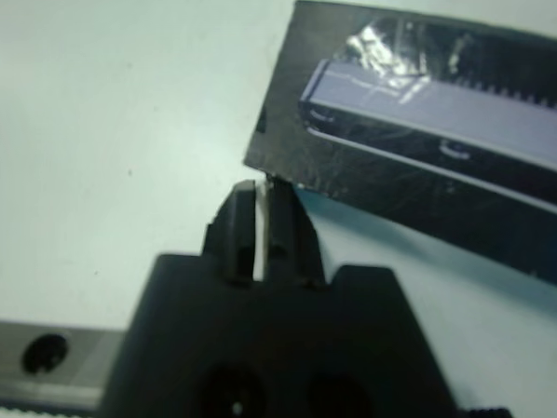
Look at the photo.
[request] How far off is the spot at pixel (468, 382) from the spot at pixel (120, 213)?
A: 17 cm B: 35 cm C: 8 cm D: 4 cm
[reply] A
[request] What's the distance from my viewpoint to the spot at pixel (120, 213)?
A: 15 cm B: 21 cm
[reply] A
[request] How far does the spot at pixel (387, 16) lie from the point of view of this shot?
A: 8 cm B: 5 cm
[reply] A
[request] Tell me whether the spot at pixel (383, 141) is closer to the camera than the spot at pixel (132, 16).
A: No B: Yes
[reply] B
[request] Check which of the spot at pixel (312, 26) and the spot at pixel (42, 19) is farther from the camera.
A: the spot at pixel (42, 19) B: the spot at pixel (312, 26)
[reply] A
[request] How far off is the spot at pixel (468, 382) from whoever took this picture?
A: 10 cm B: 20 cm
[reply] A
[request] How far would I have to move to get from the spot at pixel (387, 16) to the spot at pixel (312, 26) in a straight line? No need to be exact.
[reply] 2 cm
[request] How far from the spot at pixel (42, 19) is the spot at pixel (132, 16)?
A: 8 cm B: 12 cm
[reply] A
